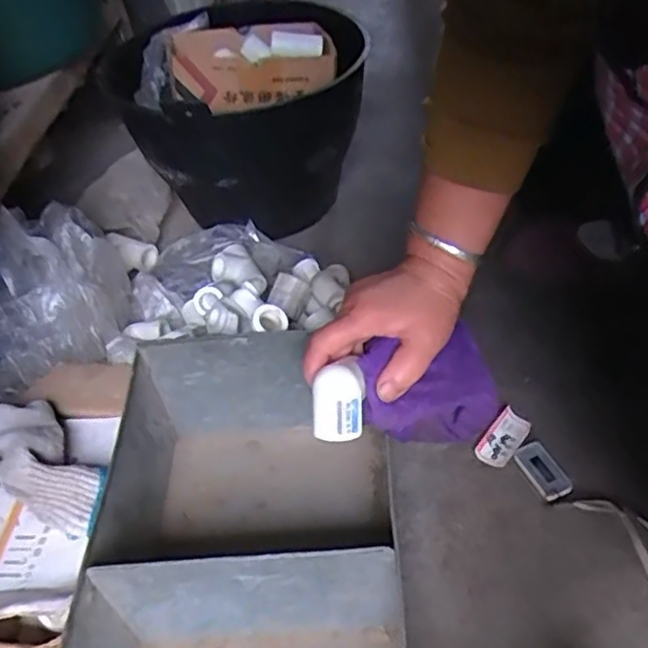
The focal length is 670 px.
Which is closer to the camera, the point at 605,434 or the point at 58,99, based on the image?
the point at 605,434

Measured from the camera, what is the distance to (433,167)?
449 mm

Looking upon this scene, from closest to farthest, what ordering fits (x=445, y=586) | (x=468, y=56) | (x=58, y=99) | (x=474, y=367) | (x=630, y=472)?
(x=468, y=56), (x=474, y=367), (x=445, y=586), (x=630, y=472), (x=58, y=99)

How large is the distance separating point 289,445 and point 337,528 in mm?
96

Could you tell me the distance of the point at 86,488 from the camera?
1.507 feet

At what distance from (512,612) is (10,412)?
15.91 inches

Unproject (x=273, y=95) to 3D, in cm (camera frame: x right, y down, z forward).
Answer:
(-5.4, -24.6, 71.8)

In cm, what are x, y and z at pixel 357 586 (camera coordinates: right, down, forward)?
(2.2, 17.5, 44.6)

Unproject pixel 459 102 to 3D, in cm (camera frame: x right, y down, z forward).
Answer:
(8.6, -14.1, 42.2)

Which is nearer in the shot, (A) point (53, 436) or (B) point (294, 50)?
(A) point (53, 436)

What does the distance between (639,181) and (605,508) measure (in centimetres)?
33.8

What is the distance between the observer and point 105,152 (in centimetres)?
103.1

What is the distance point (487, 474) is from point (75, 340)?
0.384 m

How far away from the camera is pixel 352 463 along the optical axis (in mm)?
591

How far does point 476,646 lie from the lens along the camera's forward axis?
1.597 ft

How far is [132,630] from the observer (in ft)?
1.569

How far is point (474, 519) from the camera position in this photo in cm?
54.8

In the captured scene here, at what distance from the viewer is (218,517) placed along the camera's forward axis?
57.9 centimetres

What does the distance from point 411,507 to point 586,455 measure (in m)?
0.167

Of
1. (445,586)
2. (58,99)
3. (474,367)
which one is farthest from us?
(58,99)

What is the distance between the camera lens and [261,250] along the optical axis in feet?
2.580

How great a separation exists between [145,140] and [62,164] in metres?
0.350

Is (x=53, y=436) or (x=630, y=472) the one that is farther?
(x=630, y=472)
